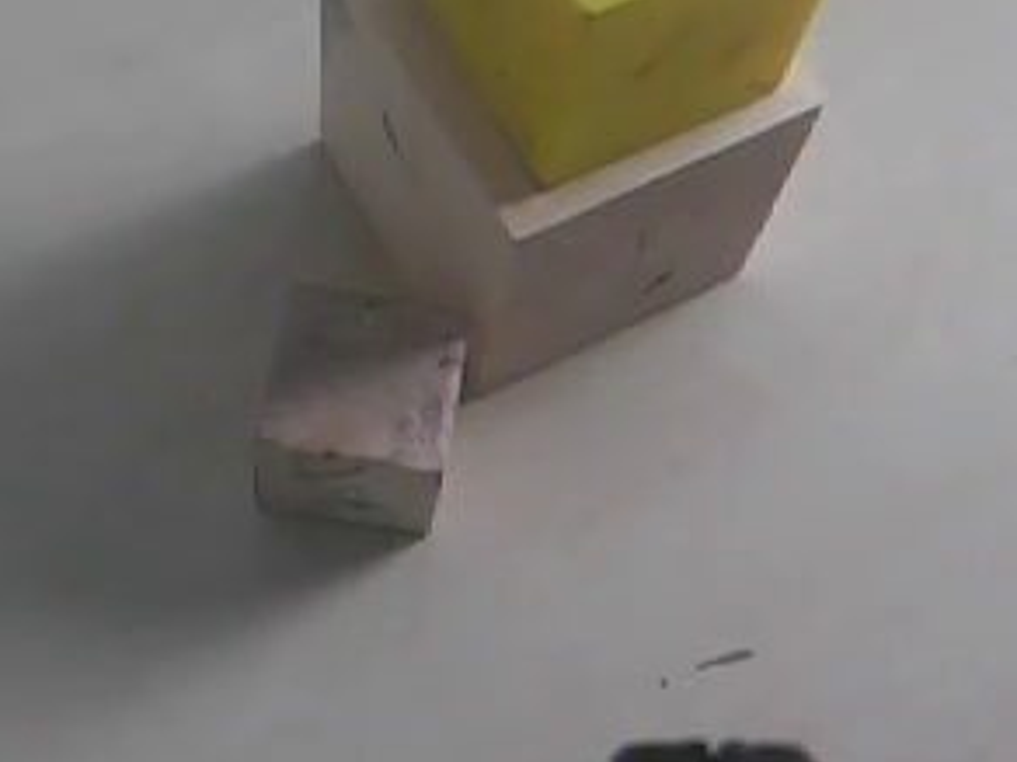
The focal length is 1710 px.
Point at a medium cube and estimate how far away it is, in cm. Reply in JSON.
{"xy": [552, 269], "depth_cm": 36.3}
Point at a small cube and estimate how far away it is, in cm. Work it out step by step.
Pixel: (363, 381)
Edges: (340, 521), (377, 298)
Span in pixels = sqrt((377 - 340)^2 + (521 - 298)^2) = 226 px
Real span: about 5.1 cm
Distance = focal length * real span / span in pixels = 1710 * 5.1 / 226 = 38.6 cm
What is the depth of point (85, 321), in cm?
39.5
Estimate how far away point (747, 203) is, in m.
0.396
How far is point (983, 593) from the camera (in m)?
0.416
